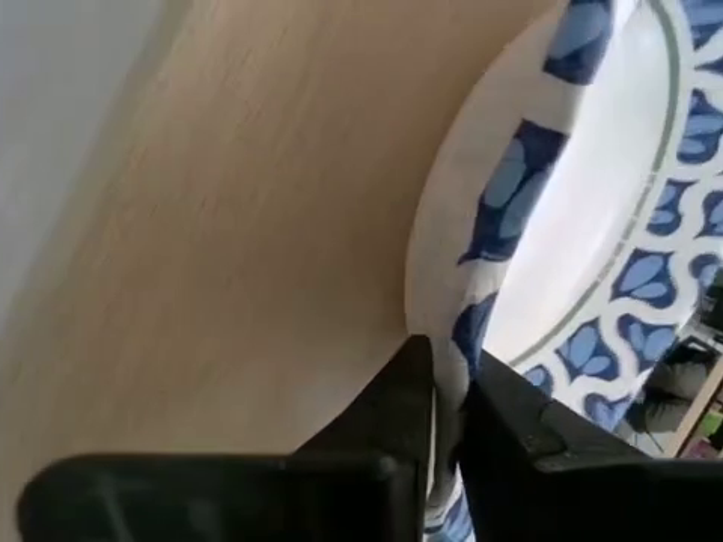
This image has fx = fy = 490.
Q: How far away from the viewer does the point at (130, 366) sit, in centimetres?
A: That's 10 cm.
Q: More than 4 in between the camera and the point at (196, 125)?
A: nope
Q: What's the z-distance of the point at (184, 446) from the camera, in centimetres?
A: About 11 cm.
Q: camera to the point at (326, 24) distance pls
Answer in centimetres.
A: It's 9 cm away.
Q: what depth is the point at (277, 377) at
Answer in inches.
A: I'd estimate 5 in.
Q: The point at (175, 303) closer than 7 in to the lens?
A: yep
